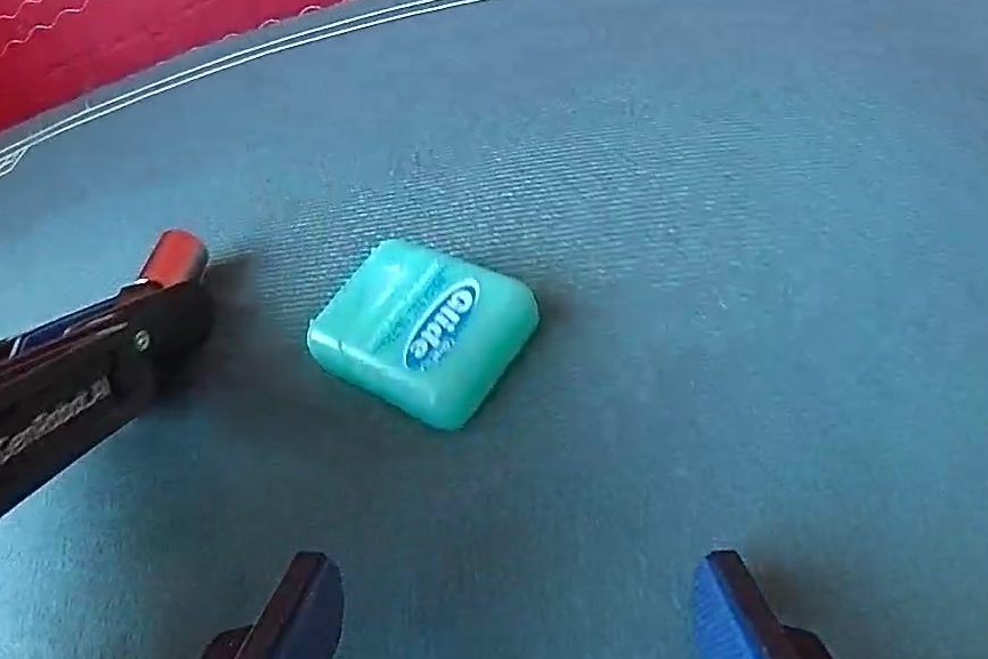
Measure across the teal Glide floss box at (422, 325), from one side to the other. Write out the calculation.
Real size ≈ 3.9 cm
Edges: (384, 399), (458, 259)
Apparent size = √((458 - 384)² + (399 - 259)²) = 158 px
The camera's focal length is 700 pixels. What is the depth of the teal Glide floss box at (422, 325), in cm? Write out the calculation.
Depth = focal length × real size / apparent size = 700 × 3.9 / 158 = 17.3 cm
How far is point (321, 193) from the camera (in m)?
0.238
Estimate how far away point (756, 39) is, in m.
0.247
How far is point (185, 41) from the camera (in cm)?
42.5
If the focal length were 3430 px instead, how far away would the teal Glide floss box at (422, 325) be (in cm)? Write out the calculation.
Depth = focal length × real size / apparent size = 3430 × 3.9 / 158 = 84.7 cm
